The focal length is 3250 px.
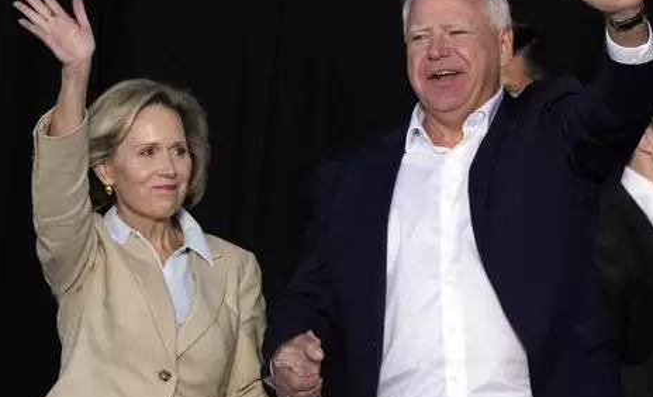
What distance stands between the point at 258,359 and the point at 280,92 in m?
2.51

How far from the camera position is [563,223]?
6.99 metres

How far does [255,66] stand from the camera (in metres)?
10.2

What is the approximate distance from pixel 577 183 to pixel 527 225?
7.1 inches

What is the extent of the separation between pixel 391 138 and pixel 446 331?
832mm

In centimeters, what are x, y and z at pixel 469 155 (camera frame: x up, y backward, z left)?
(10, -728, -32)

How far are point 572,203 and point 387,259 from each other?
1.47ft

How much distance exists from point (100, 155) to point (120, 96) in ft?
0.52

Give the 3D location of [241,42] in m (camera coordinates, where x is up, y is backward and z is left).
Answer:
(0.49, -10.24, 0.27)

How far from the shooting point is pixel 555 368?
6805 millimetres

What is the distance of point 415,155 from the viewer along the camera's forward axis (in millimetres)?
7487

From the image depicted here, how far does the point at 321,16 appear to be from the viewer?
10403 mm

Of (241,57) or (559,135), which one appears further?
(241,57)

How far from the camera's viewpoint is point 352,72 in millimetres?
10489

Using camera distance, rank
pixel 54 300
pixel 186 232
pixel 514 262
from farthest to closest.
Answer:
pixel 54 300, pixel 186 232, pixel 514 262

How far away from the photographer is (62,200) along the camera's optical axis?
7313 mm

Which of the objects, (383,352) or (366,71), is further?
(366,71)

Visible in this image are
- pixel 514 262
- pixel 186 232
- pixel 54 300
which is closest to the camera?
pixel 514 262

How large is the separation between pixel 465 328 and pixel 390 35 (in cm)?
371

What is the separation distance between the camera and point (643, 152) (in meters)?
9.25

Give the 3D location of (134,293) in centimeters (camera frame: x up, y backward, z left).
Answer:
(-22, -761, 45)

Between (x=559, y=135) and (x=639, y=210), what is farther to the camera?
(x=639, y=210)

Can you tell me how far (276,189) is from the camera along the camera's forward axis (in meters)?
10.3
